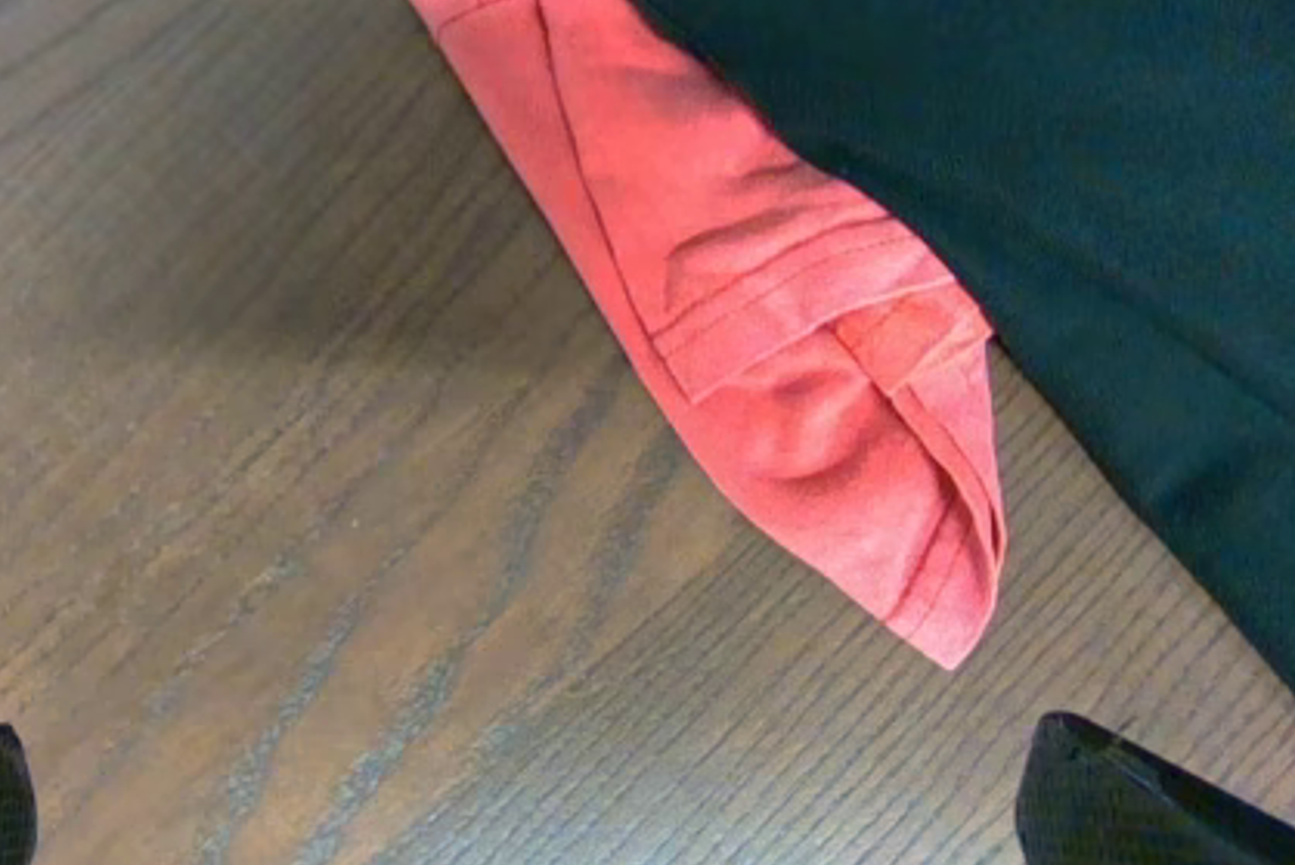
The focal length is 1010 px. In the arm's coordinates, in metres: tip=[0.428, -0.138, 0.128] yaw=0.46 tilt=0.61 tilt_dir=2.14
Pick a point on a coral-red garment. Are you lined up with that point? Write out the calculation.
Coral-red garment: at (797, 327)
Spot straight below the gripper: (562, 694)
Gap right in the image ≈ 0.050 m
Gap up in the image ≈ 0.078 m
Image right, in the arm's axes = (cos(yaw), sin(yaw)) = (cos(0.46), sin(0.46)) = (0.896, 0.444)
Image up, in the arm's axes = (-sin(yaw), cos(yaw)) = (-0.444, 0.896)
Move = gap right · image right + gap up · image up = 0.050 · (0.896, 0.444) + 0.078 · (-0.444, 0.896) = (0.010, 0.092) m
Target = tip + move = (0.428, -0.138) + (0.010, 0.092) = (0.438, -0.046) m
Distance to move = √(0.010² + 0.092²) = 0.093 m
Lined up (within 0.02 m)? 0.093 ≥ 0.02, so no
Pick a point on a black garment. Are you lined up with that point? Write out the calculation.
Black garment: at (1157, 82)
Spot straight below the gripper: (562, 694)
Gap right in the image ≈ 0.135 m
Gap up in the image ≈ 0.138 m
Image right, in the arm's axes = (cos(yaw), sin(yaw)) = (cos(0.46), sin(0.46)) = (0.896, 0.444)
Image up, in the arm's axes = (-sin(yaw), cos(yaw)) = (-0.444, 0.896)
Move = gap right · image right + gap up · image up = 0.135 · (0.896, 0.444) + 0.138 · (-0.444, 0.896) = (0.060, 0.184) m
Target = tip + move = (0.428, -0.138) + (0.060, 0.184) = (0.488, 0.046) m
Distance to move = √(0.060² + 0.184²) = 0.194 m
Lined up (within 0.02 m)? 0.194 ≥ 0.02, so no
